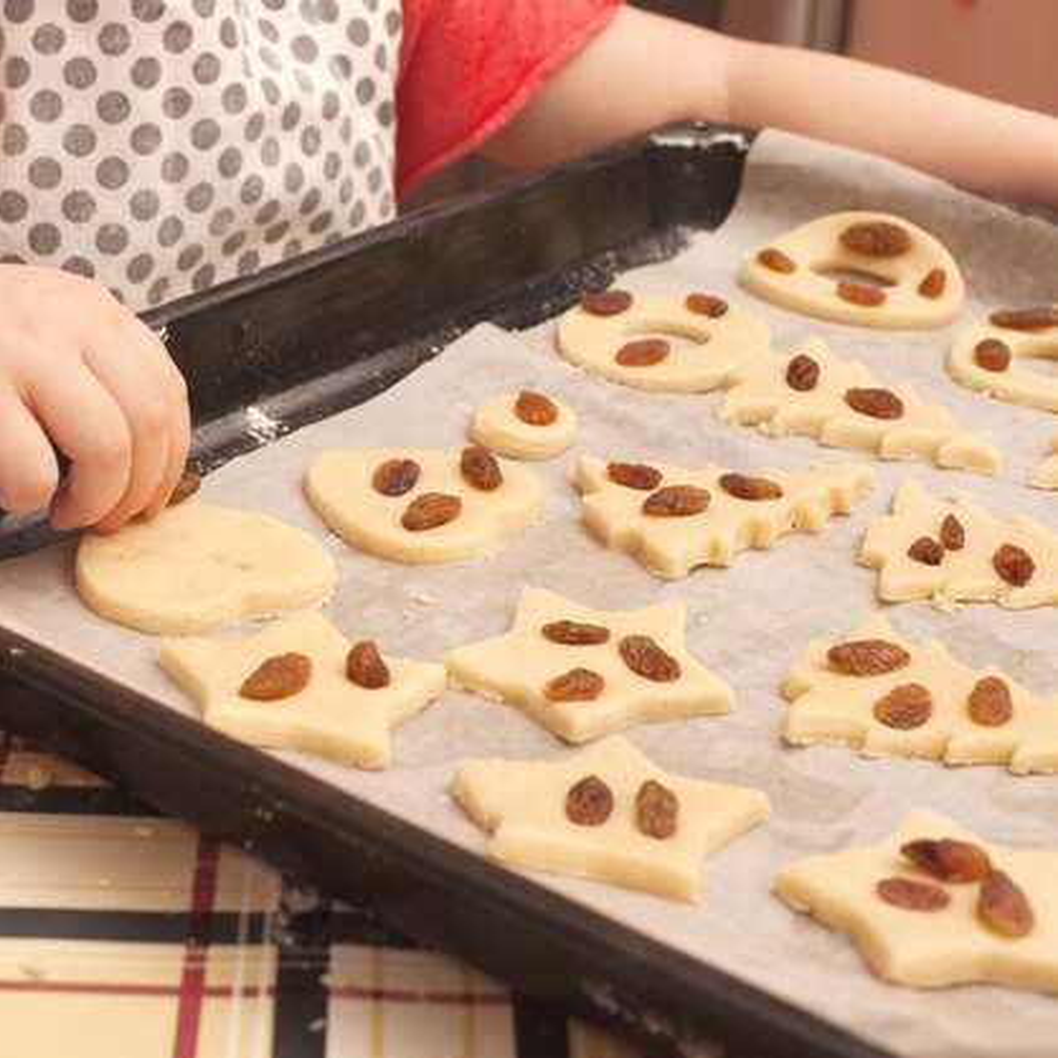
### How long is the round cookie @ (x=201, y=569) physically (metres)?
0.057

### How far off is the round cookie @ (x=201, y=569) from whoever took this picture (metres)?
0.651

